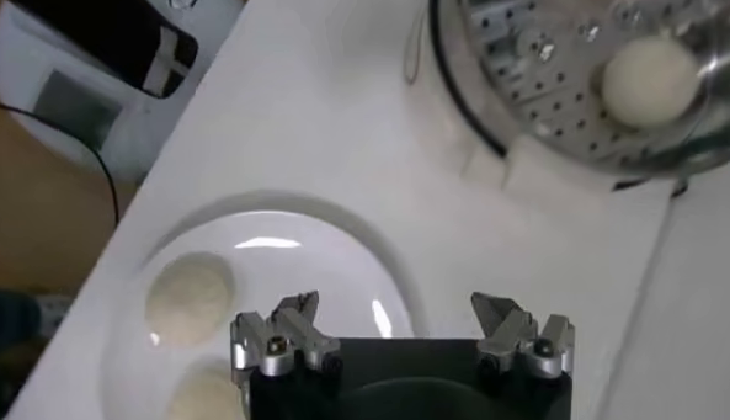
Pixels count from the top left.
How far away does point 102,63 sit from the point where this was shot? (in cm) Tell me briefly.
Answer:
The distance between the lens and point 102,63 is 85.3 cm.
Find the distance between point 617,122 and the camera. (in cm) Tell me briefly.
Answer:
In this image, the depth of point 617,122 is roughly 35.5 cm.
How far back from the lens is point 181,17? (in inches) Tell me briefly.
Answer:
The camera is separated from point 181,17 by 38.5 in.
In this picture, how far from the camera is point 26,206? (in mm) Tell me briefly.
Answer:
Point 26,206 appears at a camera distance of 1136 mm.
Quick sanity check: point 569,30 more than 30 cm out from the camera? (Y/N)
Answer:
Y
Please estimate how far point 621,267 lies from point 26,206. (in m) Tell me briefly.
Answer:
distance from point 621,267 to point 26,206 is roughly 1.417 m
